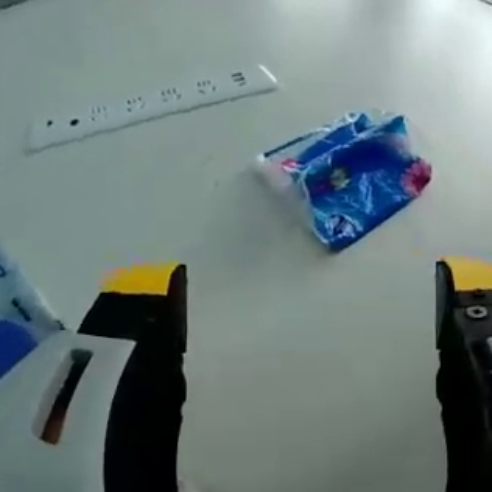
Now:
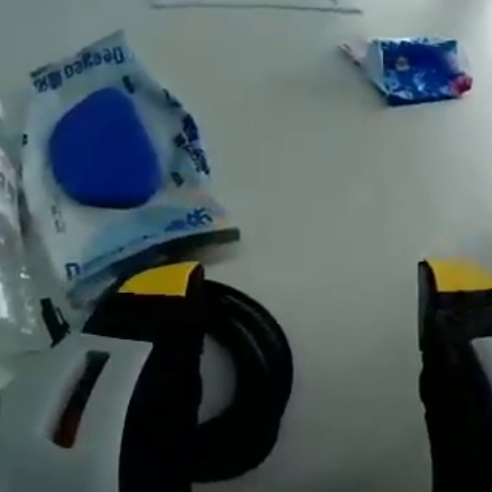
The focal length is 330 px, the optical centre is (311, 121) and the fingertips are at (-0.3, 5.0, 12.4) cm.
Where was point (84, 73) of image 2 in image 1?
out of view
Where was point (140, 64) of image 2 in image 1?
[22, 275]
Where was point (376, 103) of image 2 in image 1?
[313, 254]
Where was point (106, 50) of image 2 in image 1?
out of view
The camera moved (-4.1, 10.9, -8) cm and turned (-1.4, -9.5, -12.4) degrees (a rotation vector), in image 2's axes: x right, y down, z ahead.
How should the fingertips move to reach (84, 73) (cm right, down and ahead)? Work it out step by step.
In image 1: out of view, so can't triangulate
Estimated depth ≈ 22.8 cm
Right of the camera ≈ -19.1 cm
Down from the camera ≈ -4.0 cm
Offset = (right, down, depth) - fingertips = (-19.1, -4.0, 22.8) - (-0.3, 5.0, 12.4) = (-18.8, -9.0, 10.4) cm
Between the fingers? no
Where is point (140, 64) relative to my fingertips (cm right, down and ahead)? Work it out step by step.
In image 1: (22, 275)
Lens distortion: too large to triangulate
Estimated depth ≈ 25.1 cm
Right of the camera ≈ -14.5 cm
Down from the camera ≈ -4.8 cm
Offset = (right, down, depth) - fingertips = (-14.5, -4.8, 25.1) - (-0.3, 5.0, 12.4) = (-14.2, -9.8, 12.7) cm
Between the fingers? no
